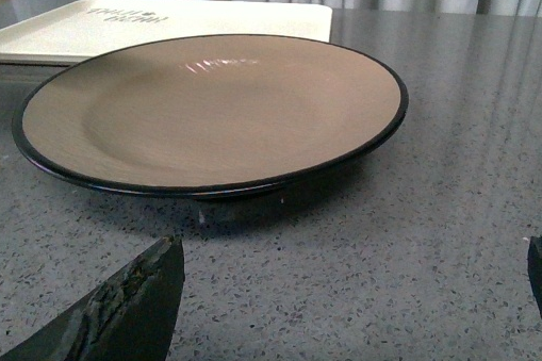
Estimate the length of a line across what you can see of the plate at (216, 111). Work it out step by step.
Physical size: about 19.7 cm
Edges: (15, 118), (404, 118)
Apparent size = 404 - 15 = 389 px
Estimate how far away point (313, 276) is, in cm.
19.0
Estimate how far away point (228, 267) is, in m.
0.194
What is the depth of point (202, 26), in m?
0.560
